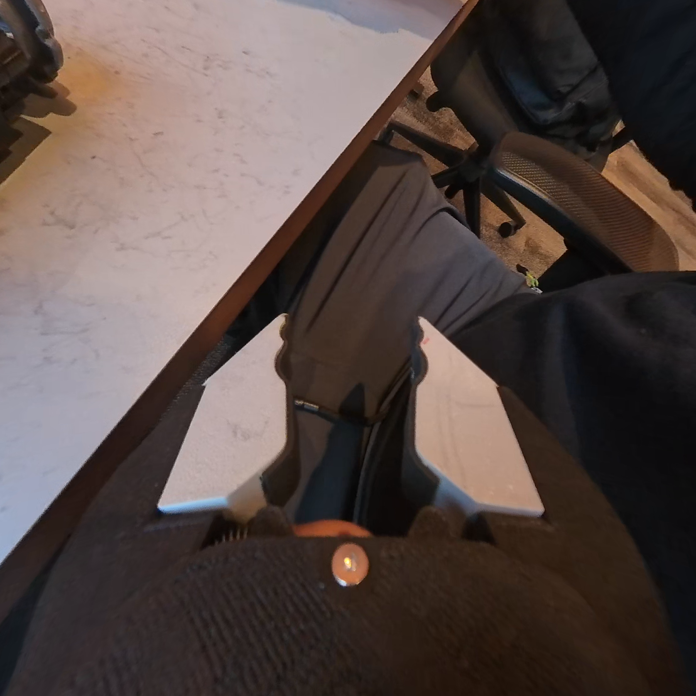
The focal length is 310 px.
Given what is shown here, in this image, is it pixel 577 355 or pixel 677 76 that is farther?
pixel 677 76

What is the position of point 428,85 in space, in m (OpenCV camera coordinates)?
(0.375, -1.215, 1.421)

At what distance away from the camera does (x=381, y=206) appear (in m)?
0.253

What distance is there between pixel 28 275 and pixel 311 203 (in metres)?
0.104

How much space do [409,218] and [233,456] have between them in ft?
0.809

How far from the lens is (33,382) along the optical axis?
0.083 meters

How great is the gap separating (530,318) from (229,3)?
24.1cm

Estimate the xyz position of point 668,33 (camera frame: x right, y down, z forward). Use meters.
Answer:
(0.207, -0.204, 0.196)

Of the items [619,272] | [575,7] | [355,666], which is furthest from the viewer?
[619,272]

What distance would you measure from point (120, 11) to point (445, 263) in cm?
23.2

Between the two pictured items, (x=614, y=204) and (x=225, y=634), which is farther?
(x=614, y=204)

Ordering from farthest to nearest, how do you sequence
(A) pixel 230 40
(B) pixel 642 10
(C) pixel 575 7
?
1. (C) pixel 575 7
2. (B) pixel 642 10
3. (A) pixel 230 40

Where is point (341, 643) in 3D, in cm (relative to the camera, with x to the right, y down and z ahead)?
(-0.1, 4.0, 4.2)

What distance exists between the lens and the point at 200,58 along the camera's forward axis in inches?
5.48

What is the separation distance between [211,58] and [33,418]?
0.162 meters

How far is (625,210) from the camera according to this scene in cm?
29.3

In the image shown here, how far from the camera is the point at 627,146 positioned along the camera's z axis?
6.777ft

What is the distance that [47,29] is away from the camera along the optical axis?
0.093m

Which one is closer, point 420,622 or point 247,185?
point 420,622

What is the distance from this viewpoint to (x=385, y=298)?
23.3 centimetres

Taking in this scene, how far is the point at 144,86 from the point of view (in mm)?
124

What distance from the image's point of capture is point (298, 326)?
0.204 meters

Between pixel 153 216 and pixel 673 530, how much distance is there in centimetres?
21.4
